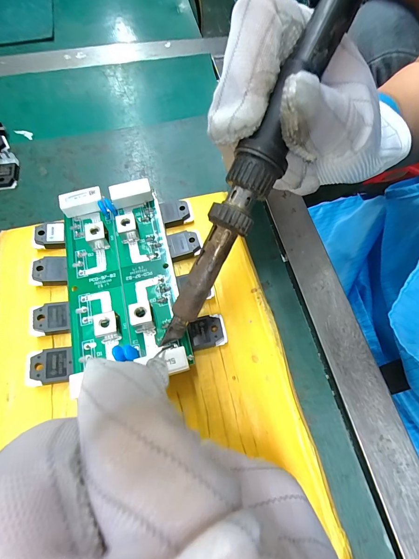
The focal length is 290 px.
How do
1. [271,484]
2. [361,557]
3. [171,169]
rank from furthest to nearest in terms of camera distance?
[171,169] → [361,557] → [271,484]

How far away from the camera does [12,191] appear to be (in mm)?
197

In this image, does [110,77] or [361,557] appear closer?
[361,557]

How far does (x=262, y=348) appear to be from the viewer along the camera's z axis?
0.143 metres

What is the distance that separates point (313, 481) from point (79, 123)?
10.79 inches

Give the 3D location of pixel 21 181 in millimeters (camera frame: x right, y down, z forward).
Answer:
(-132, -68, 201)

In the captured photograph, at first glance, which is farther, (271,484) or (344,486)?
(344,486)

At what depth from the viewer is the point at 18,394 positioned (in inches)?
5.17

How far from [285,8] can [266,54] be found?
17 millimetres

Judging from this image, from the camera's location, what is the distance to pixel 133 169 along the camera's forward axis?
208 millimetres

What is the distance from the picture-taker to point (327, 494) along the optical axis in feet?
0.390

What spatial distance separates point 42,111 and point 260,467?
284 millimetres

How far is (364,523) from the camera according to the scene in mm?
125

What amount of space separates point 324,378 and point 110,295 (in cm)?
12.0

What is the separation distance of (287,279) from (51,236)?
138 mm

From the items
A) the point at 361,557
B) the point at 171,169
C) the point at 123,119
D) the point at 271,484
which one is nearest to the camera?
the point at 271,484

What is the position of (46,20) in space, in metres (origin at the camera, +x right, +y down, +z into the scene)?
(-0.156, -0.247, 0.274)

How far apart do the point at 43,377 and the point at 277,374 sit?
10.7 cm

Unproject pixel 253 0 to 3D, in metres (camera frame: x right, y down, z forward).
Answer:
(0.016, -0.102, 0.105)

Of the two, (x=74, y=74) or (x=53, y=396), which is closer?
(x=53, y=396)

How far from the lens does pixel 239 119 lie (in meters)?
0.108

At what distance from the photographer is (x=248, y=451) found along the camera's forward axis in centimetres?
12.4

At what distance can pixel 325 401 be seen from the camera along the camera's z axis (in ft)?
0.485
